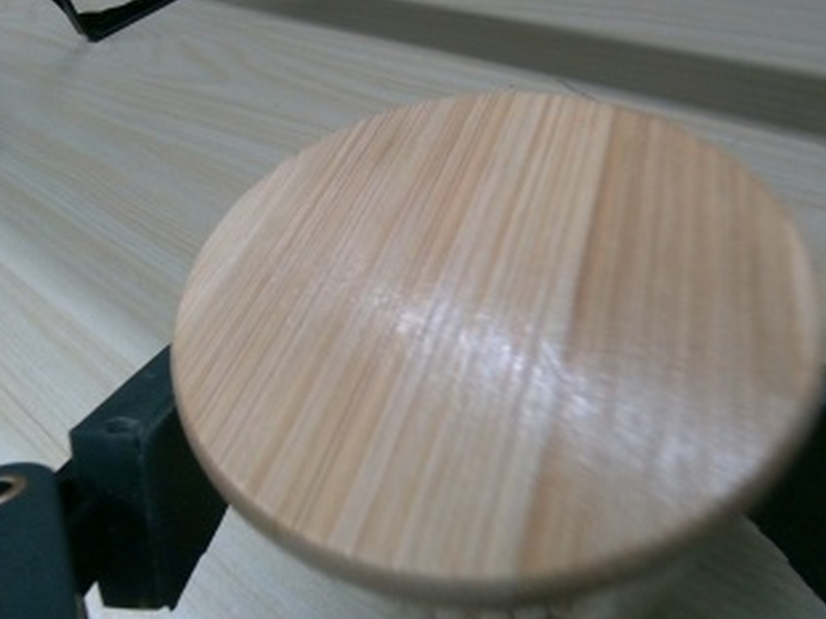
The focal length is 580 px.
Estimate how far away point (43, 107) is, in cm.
29.4
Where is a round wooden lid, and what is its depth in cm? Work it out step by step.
Location: (497, 325)
Edges: (173, 349), (822, 349)
Apparent span = 822 - 173 = 649 px
Real span: about 6.2 cm
Depth = focal length * real span / apparent span = 580 * 6.2 / 649 = 5.5 cm
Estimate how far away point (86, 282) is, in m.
0.200
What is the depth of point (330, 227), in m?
0.069
